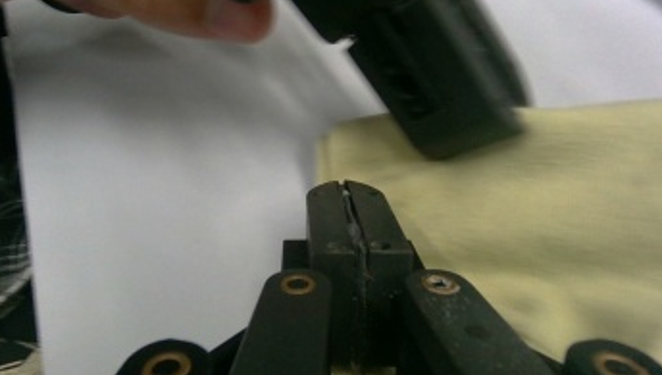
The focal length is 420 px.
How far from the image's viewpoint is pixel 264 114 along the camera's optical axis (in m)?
0.145

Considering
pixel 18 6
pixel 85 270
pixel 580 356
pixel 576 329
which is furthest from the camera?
pixel 18 6

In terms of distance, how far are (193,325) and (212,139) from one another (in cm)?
6.2

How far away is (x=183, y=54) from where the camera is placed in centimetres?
16.0

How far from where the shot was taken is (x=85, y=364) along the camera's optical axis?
0.105 m

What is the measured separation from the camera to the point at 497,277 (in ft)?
0.322

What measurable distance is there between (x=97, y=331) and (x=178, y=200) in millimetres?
43

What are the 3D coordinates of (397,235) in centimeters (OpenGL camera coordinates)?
(1.2, -0.9, -8.0)

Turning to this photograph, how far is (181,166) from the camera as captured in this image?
135mm

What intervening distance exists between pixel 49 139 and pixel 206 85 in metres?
0.059

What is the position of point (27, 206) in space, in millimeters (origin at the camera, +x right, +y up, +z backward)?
(-98, -6, -127)

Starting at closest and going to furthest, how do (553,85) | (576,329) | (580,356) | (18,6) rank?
(580,356)
(576,329)
(553,85)
(18,6)

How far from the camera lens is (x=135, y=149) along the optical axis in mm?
139

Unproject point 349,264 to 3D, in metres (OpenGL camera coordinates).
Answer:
(0.003, -0.014, -0.075)

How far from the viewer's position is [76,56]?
0.161 m

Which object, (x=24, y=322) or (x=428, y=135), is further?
(x=24, y=322)

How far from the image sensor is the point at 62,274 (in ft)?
0.383

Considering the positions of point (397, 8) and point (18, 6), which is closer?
point (397, 8)

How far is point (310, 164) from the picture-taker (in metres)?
0.129

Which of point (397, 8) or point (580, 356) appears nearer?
point (580, 356)

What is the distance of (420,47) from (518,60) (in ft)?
0.260

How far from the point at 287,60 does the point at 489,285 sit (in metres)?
0.106

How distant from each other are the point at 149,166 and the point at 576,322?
127 mm
